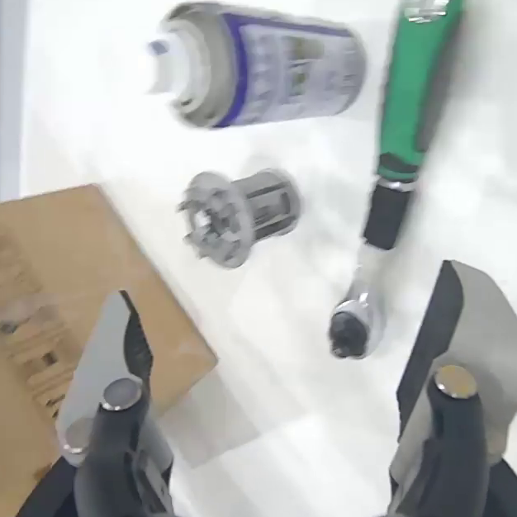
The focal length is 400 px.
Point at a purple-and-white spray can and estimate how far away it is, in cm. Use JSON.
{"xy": [268, 71], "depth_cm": 15.3}
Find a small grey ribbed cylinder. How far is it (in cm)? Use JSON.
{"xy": [239, 228], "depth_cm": 22.6}
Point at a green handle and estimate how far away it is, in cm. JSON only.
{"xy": [413, 71], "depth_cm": 17.0}
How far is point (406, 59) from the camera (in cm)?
17.0
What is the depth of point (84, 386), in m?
0.09
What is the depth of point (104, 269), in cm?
37.7
